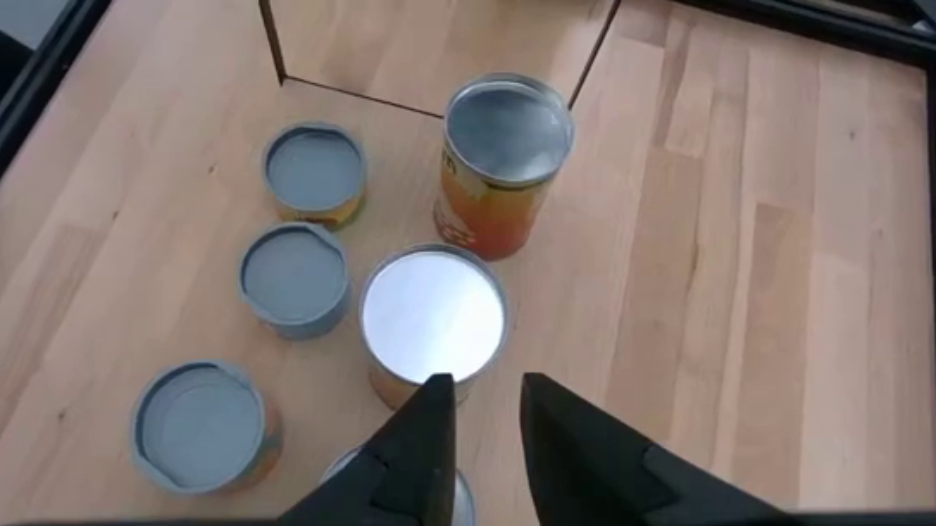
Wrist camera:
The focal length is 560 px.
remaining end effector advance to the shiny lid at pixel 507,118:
21.1 centimetres.
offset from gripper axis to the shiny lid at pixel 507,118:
2.1 centimetres to the right, then 4.7 centimetres up.
